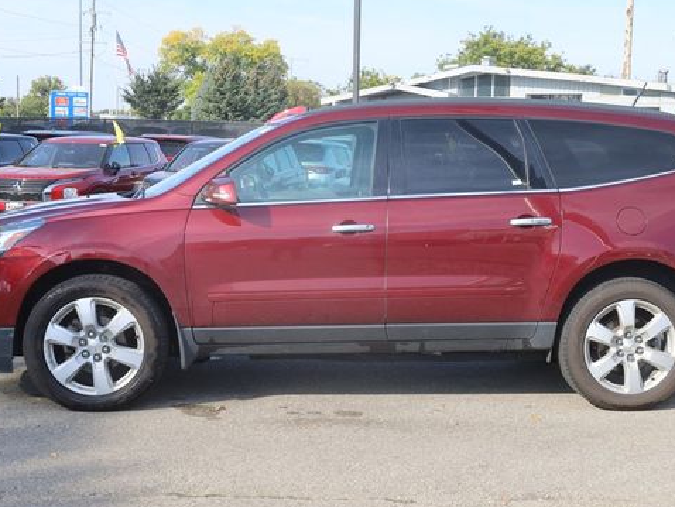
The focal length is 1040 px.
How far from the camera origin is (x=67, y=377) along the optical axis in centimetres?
624

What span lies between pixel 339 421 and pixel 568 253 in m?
1.70

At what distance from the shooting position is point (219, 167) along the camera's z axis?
635cm

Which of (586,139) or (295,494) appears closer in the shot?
(295,494)

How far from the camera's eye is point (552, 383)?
7.14m

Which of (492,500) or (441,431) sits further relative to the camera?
(441,431)

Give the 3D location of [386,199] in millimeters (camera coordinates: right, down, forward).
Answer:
(294, -323, 6246)

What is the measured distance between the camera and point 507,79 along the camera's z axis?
142 feet

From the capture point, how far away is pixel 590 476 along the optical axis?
5.12 m

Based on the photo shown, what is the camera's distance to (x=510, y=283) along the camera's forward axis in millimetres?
6237

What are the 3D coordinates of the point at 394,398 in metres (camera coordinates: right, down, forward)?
(0.37, 0.94, 6.67)

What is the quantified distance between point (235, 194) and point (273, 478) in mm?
1815

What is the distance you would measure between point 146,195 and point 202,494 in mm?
2233

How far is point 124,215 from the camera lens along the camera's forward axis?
20.6 feet

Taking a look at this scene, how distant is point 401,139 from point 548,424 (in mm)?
1939

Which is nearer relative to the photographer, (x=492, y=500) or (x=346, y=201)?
(x=492, y=500)

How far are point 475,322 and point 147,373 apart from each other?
2000mm

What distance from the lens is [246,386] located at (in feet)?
23.0

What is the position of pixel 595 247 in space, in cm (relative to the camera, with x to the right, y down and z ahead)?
(155, -3, 621)

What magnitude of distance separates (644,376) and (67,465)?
3424 mm

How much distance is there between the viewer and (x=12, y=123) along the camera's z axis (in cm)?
3742
